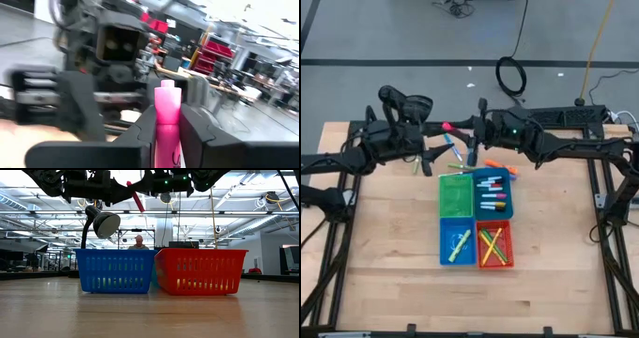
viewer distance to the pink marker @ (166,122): 92 millimeters
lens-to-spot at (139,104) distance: 187 millimeters
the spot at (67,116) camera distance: 141 millimeters
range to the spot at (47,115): 152 millimeters
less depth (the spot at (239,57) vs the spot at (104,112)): The spot at (104,112)
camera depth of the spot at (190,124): 74 millimeters
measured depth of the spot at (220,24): 4759 millimeters
